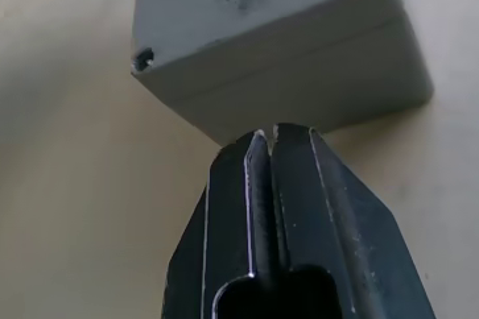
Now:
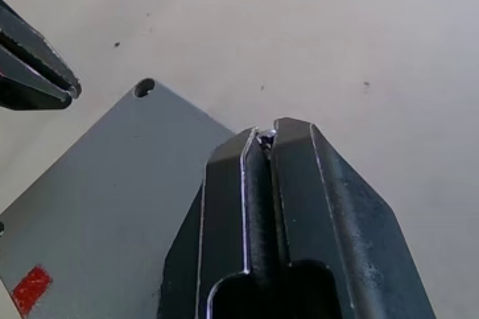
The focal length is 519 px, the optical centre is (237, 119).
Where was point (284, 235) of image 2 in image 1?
on the gripper
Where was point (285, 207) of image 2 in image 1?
on the gripper
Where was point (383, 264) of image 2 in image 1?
on the gripper
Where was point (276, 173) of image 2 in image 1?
on the gripper
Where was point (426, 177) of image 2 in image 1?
out of view
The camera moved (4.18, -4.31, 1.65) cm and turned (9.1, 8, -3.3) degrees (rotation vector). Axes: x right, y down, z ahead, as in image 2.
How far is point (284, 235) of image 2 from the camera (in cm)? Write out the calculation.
In image 1: it moves with the camera, so can't triangulate
Estimated depth ≈ 6.7 cm
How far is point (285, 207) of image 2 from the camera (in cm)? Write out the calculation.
In image 1: it moves with the camera, so can't triangulate
Estimated depth ≈ 6.9 cm
